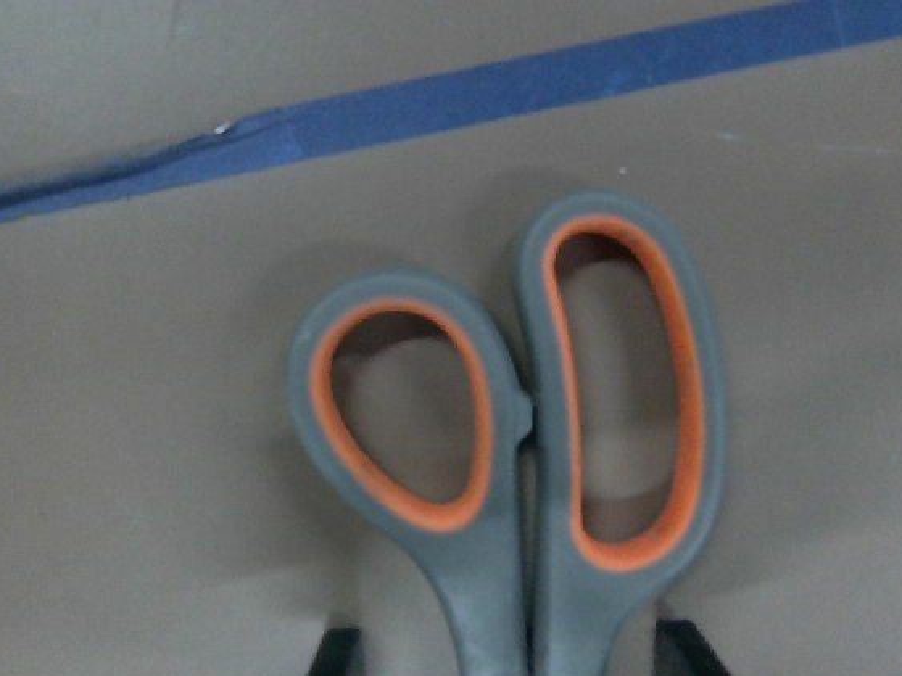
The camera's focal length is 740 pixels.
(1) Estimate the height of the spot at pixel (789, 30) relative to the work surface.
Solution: 0.0 inches.
